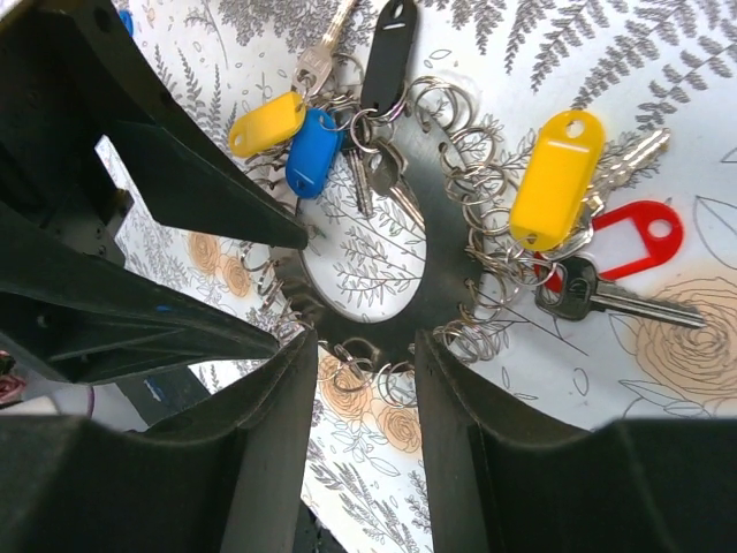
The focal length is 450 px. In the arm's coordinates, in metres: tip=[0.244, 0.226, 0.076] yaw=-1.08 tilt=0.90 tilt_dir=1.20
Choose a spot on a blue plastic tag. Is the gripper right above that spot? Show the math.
Blue plastic tag: pixel (316, 144)
Going straight down, the gripper lands at: (457, 300)
Error right in the picture ≈ -0.072 m
Error up in the picture ≈ 0.067 m
Picture right, in the arm's axes = (cos(yaw), sin(yaw)) = (cos(-1.08), sin(-1.08)) = (0.471, -0.882)
Picture up, in the arm's axes = (-sin(yaw), cos(yaw)) = (0.882, 0.471)
Move = error right × picture right + error up × picture up = -0.072 × (0.471, -0.882) + 0.067 × (0.882, 0.471) = (0.025, 0.095) m
Goal = tip + move = (0.244, 0.226) + (0.025, 0.095) = (0.269, 0.321) m
Length of the move = √(0.025² + 0.095²) = 0.098 m
Lined up (within 0.02 m)? 0.098 ≥ 0.02, so no
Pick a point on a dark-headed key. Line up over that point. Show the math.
Dark-headed key: pixel (584, 294)
Going straight down, the gripper lands at: (457, 300)
Error right in the picture ≈ 0.050 m
Error up in the picture ≈ 0.012 m
Picture right, in the arm's axes = (cos(yaw), sin(yaw)) = (cos(-1.08), sin(-1.08)) = (0.471, -0.882)
Picture up, in the arm's axes = (-sin(yaw), cos(yaw)) = (0.882, 0.471)
Move = error right × picture right + error up × picture up = 0.050 × (0.471, -0.882) + 0.012 × (0.882, 0.471) = (0.034, -0.038) m
Goal = tip + move = (0.244, 0.226) + (0.034, -0.038) = (0.278, 0.188) m
Length of the move = √(0.034² + (-0.038)²) = 0.051 m
Lined up already (within 0.02 m)? 0.051 ≥ 0.02, so no
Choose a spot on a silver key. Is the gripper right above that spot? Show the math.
Silver key: pixel (313, 69)
Going straight down, the gripper lands at: (457, 300)
Error right in the picture ≈ -0.073 m
Error up in the picture ≈ 0.100 m
Picture right, in the arm's axes = (cos(yaw), sin(yaw)) = (cos(-1.08), sin(-1.08)) = (0.471, -0.882)
Picture up, in the arm's axes = (-sin(yaw), cos(yaw)) = (0.882, 0.471)
Move = error right × picture right + error up × picture up = -0.073 × (0.471, -0.882) + 0.100 × (0.882, 0.471) = (0.054, 0.111) m
Goal = tip + move = (0.244, 0.226) + (0.054, 0.111) = (0.298, 0.337) m
Length of the move = √(0.054² + 0.111²) = 0.123 m
Lined up (within 0.02 m)? 0.123 ≥ 0.02, so no
